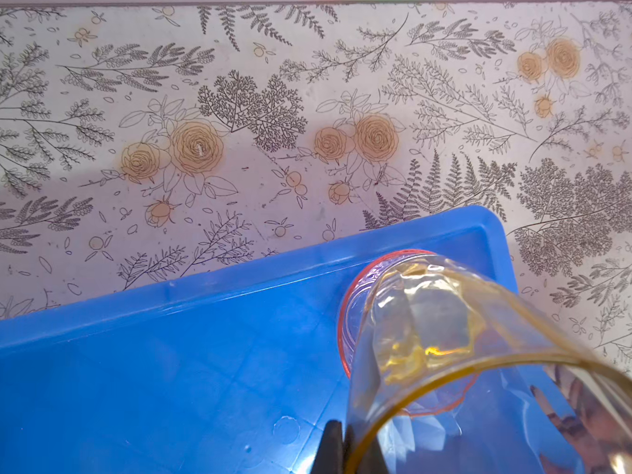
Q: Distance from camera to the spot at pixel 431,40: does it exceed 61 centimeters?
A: No.
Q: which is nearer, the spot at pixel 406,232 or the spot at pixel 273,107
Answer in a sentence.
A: The spot at pixel 406,232 sits closer.
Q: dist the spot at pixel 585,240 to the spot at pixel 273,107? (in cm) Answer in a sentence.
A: The distance is about 31.7 centimeters.
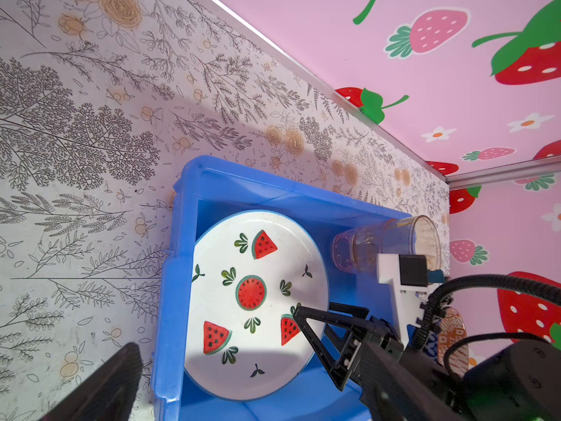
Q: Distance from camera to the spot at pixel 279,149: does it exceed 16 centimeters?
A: Yes.
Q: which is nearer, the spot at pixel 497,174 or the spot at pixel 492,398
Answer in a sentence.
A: The spot at pixel 492,398 sits closer.
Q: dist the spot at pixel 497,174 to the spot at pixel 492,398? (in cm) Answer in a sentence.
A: The distance is about 74.3 centimeters.
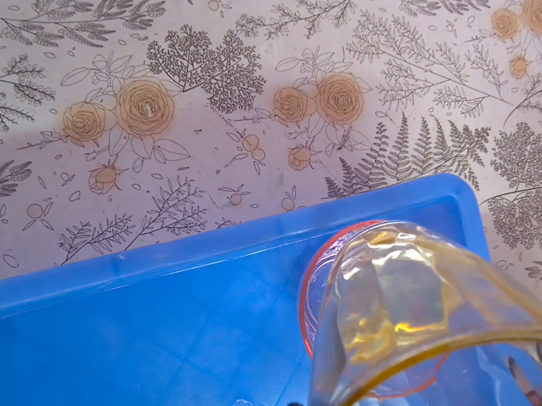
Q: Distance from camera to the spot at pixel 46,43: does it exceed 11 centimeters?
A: Yes.
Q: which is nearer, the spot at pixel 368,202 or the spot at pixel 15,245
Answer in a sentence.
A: The spot at pixel 368,202 sits closer.
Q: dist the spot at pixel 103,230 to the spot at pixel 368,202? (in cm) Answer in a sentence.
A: The distance is about 18.7 centimeters.
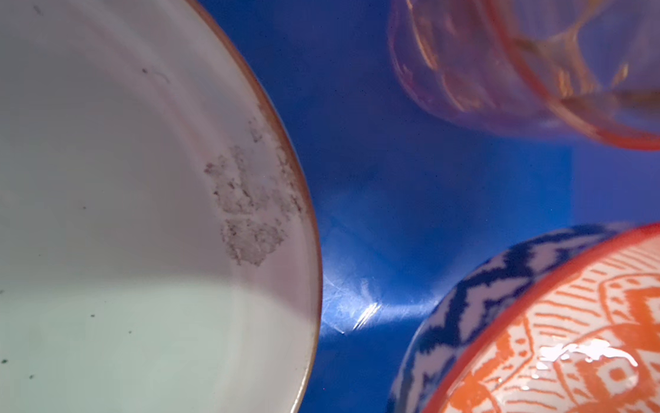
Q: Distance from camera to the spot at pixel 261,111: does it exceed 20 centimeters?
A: No.
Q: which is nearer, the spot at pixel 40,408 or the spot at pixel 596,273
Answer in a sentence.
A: The spot at pixel 596,273 sits closer.
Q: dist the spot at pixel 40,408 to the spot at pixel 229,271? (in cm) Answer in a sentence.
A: The distance is about 6.4 centimeters.
